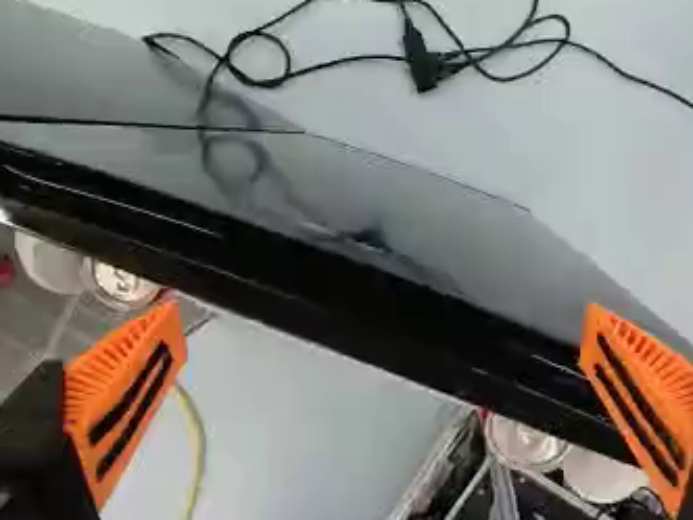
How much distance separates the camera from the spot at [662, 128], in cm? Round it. 90 cm
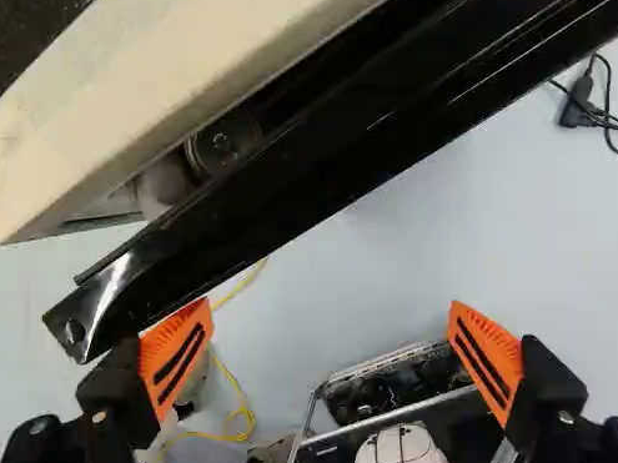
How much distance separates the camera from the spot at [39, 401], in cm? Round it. 131 cm
